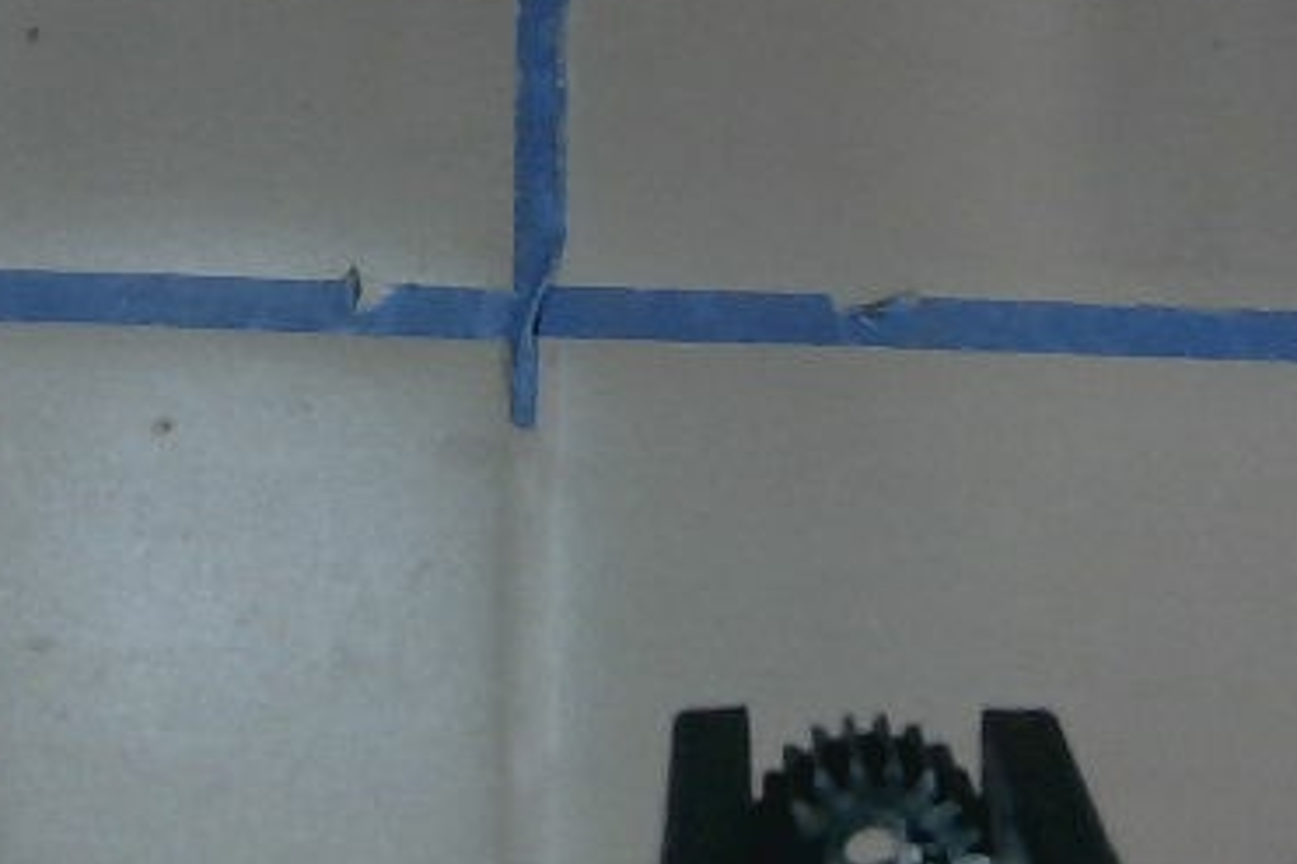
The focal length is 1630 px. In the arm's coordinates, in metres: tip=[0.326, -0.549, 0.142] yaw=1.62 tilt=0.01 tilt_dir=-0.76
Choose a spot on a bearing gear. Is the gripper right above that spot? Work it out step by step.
Bearing gear: at (889, 788)
Going straight down, the gripper lands at: (813, 437)
Error right in the image ≈ 0.001 m
Error up in the image ≈ 0.010 m, ignoring height (the point only appears below the landing spot because of the viewpoint)
Image right, in the arm's axes = (cos(yaw), sin(yaw)) = (cos(1.62), sin(1.62)) = (-0.049, 0.999)
Image up, in the arm's axes = (-sin(yaw), cos(yaw)) = (-0.999, -0.049)
Move = error right × image right + error up × image up = 0.001 × (-0.049, 0.999) + 0.010 × (-0.999, -0.049) = (-0.010, 0.001) m
Goal = tip + move = (0.326, -0.549) + (-0.010, 0.001) = (0.316, -0.548) m
Length of the move = √((-0.010)² + 0.001²) = 0.010 m
Lined up (within 0.02 m)? 0.010 < 0.02, so yes
